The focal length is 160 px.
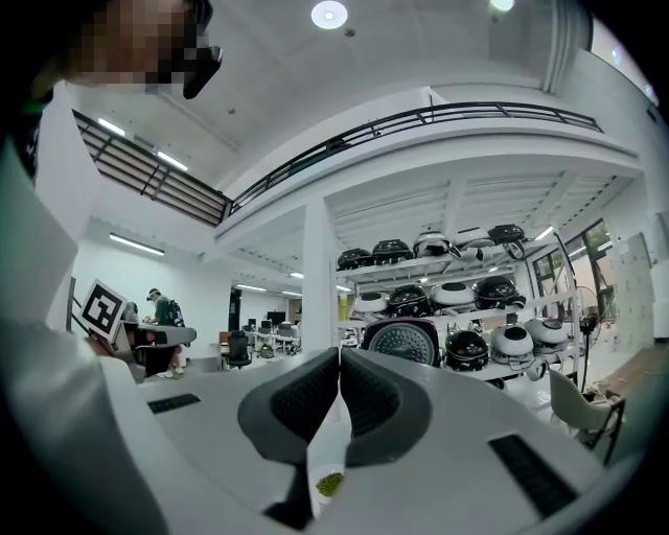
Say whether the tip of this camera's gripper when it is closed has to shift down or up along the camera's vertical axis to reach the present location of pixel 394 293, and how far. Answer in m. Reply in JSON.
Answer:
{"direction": "down", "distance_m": 0.115}

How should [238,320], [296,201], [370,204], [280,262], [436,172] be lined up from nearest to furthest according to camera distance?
[436,172] → [296,201] → [370,204] → [280,262] → [238,320]

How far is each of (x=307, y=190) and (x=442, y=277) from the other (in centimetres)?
175.3

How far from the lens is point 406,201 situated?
6.400 ft

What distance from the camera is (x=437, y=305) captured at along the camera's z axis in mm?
1036

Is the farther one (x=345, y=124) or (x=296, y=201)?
(x=345, y=124)

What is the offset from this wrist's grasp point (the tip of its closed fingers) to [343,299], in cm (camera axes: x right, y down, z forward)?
(5.0, 17.9, 122.8)

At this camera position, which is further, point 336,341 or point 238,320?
point 238,320

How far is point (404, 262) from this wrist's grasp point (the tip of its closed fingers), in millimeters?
1146

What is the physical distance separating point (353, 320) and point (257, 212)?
6.445ft

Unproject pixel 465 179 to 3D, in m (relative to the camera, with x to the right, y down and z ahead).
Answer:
(1.369, -1.003, 1.280)

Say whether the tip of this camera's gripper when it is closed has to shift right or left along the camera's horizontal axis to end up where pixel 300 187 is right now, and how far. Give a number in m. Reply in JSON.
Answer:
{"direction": "left", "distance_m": 0.441}

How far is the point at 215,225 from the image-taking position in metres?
2.743

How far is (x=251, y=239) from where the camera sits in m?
2.357

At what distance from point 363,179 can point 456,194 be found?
3.984ft

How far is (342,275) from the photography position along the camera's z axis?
1354 millimetres

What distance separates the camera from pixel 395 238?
2.969 metres

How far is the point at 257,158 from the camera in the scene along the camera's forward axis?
10.735 ft

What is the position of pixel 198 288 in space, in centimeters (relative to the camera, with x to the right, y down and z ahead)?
(-356.2, 42.3, 322.9)

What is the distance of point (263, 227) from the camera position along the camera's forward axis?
6.584 feet

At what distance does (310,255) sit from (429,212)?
1962 mm

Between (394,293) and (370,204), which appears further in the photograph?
(370,204)

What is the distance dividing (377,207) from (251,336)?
21.696ft

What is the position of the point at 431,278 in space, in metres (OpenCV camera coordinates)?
(0.985, 0.066, 1.539)

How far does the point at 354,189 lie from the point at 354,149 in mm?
442

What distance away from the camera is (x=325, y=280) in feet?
4.391

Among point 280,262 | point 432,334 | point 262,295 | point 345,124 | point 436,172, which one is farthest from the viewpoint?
point 262,295
